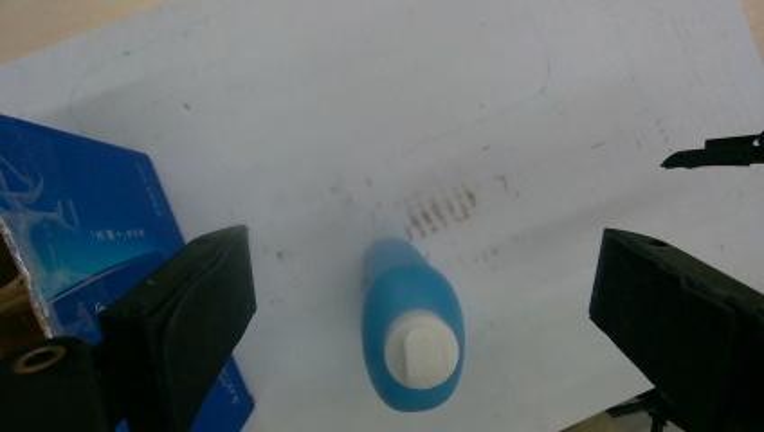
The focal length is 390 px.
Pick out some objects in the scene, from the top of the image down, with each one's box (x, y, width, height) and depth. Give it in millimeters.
- blue cardboard box: [0, 115, 254, 317]; 232 mm
- blue bottle: [362, 239, 103, 173]; 171 mm

